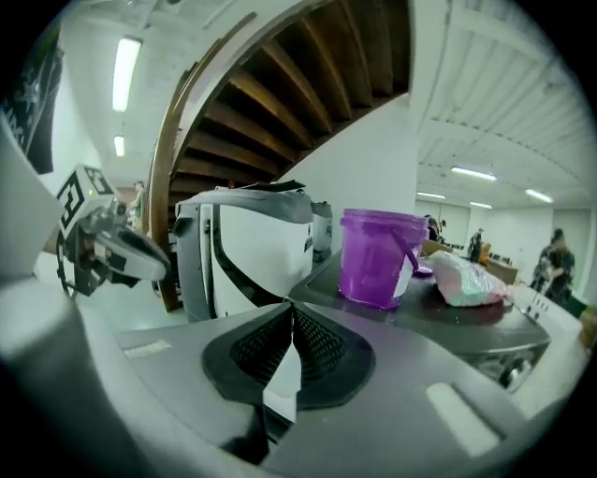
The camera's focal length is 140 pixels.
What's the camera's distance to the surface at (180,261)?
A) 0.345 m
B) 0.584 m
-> B)
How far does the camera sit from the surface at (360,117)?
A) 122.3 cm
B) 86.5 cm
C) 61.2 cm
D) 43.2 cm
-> A)
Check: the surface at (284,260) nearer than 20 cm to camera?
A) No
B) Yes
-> A)
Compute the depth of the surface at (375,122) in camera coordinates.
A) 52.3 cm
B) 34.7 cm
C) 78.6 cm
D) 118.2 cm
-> D)
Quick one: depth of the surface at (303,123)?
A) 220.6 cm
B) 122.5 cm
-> B)
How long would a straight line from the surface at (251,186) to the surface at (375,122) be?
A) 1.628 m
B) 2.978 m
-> A)
